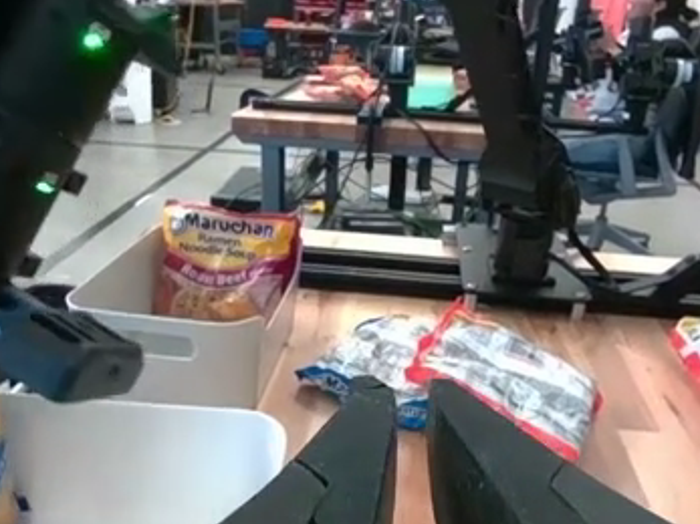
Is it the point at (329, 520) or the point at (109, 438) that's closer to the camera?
It looks like the point at (329, 520) is nearer.
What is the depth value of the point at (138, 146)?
The depth is 196.9 in.
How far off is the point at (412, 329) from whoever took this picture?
Around 20.9 in.
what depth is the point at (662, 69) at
About 60.6 in from the camera.
